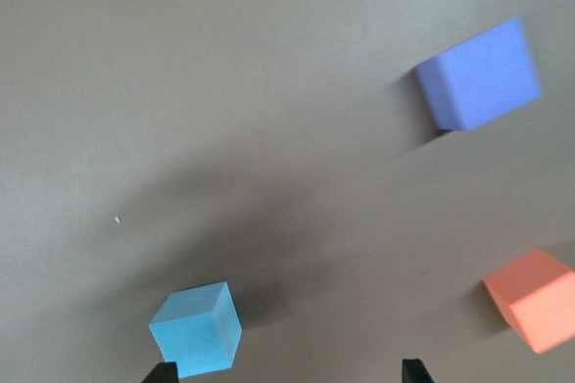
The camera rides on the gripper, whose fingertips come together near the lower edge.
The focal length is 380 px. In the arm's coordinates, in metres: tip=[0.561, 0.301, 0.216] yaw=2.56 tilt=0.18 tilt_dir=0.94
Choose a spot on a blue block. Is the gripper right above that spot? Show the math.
Blue block: at (484, 77)
Going straight down, the gripper lands at: (304, 226)
Error right in the image ≈ 0.137 m
Error up in the image ≈ 0.128 m
Image right, in the arm's axes = (cos(yaw), sin(yaw)) = (cos(2.56), sin(2.56)) = (-0.836, 0.549)
Image up, in the arm's axes = (-sin(yaw), cos(yaw)) = (-0.549, -0.836)
Move = error right × image right + error up × image up = 0.137 × (-0.836, 0.549) + 0.128 × (-0.549, -0.836) = (-0.185, -0.032) m
Target = tip + move = (0.561, 0.301) + (-0.185, -0.032) = (0.376, 0.269) m
Distance to move = √((-0.185)² + (-0.032)²) = 0.188 m
Lined up (within 0.02 m)? 0.188 ≥ 0.02, so no
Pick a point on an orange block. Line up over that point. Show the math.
Orange block: at (541, 298)
Going straight down, the gripper lands at: (304, 226)
Error right in the image ≈ 0.209 m
Error up in the image ≈ -0.054 m
Image right, in the arm's axes = (cos(yaw), sin(yaw)) = (cos(2.56), sin(2.56)) = (-0.836, 0.549)
Image up, in the arm's axes = (-sin(yaw), cos(yaw)) = (-0.549, -0.836)
Move = error right × image right + error up × image up = 0.209 × (-0.836, 0.549) + (-0.054) × (-0.549, -0.836) = (-0.145, 0.160) m
Target = tip + move = (0.561, 0.301) + (-0.145, 0.160) = (0.416, 0.461) m
Distance to move = √((-0.145)² + 0.160²) = 0.216 m
Lined up before the move (within 0.02 m)? 0.216 ≥ 0.02, so no
